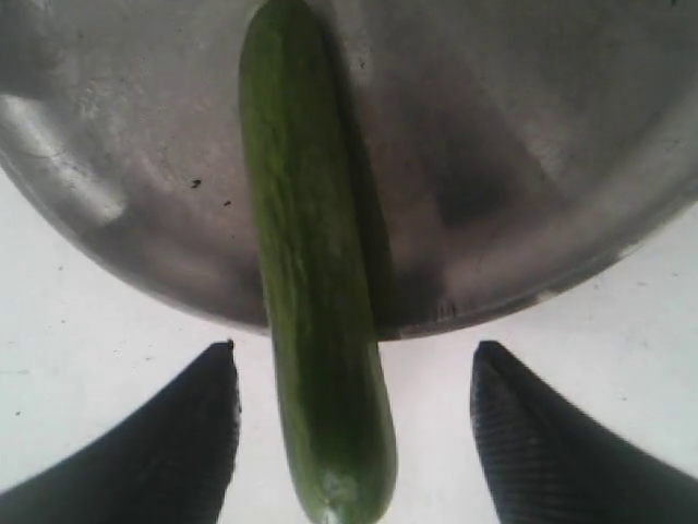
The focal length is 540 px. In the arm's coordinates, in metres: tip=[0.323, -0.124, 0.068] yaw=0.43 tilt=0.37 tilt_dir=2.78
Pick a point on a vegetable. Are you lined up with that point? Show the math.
Vegetable: pixel (317, 274)
Where the gripper would land: (393, 325)
Error right in the image: about -0.019 m
Error up in the image: about 0.019 m
Image right, in the arm's axes = (cos(yaw), sin(yaw)) = (cos(0.43), sin(0.43)) = (0.909, 0.417)
Image up, in the arm's axes = (-sin(yaw), cos(yaw)) = (-0.417, 0.909)
Move = error right * image right + error up * image up = -0.019 * (0.909, 0.417) + 0.019 * (-0.417, 0.909) = (-0.025, 0.009) m
Goal = tip + move = (0.323, -0.124) + (-0.025, 0.009) = (0.298, -0.115) m
Distance to move = sqrt((-0.025)^2 + 0.009^2) = 0.027 m
Lined up (within 0.02 m)? 0.027 >= 0.02, so no
